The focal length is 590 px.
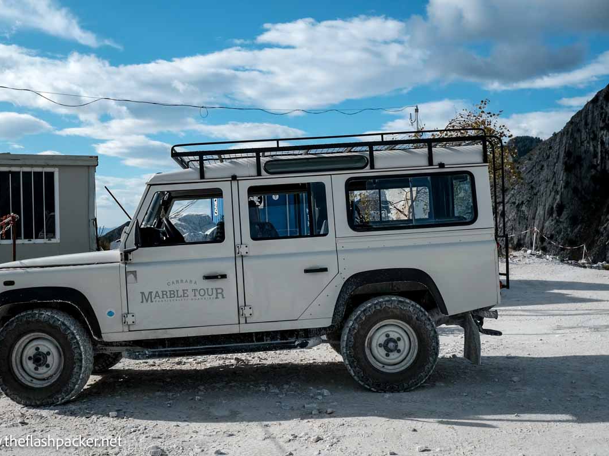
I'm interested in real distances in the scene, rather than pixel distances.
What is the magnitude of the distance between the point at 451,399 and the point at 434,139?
2.56 m

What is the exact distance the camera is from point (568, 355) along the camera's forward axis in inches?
296

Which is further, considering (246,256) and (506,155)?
(506,155)

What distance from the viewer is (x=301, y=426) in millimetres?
4957

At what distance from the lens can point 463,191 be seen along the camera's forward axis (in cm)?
613

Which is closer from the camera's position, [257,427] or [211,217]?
[257,427]

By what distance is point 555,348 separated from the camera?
8047 millimetres

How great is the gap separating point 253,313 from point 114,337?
1397 mm

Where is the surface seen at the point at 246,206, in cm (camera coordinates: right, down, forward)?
(-58, -22, 597)

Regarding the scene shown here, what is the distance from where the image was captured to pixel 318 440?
4604mm

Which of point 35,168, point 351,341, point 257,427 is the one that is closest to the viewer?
point 257,427

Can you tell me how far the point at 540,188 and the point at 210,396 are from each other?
4062 cm

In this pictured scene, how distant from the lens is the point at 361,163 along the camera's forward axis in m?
6.09

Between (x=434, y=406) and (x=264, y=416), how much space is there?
1.56 meters

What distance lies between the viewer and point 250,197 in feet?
19.7

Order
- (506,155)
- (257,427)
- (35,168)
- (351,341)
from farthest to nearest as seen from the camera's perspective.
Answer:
1. (506,155)
2. (35,168)
3. (351,341)
4. (257,427)

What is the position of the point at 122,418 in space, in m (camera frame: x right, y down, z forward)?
(-1.65, 1.73, 5.31)

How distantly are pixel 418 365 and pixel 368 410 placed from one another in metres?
0.81

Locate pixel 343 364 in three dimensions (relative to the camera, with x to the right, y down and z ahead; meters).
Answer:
(0.49, 1.72, 7.42)

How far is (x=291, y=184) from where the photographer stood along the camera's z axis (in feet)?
19.8

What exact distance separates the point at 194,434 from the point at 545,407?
312 cm

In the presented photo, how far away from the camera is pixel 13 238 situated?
30.1ft

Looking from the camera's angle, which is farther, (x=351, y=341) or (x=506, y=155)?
(x=506, y=155)
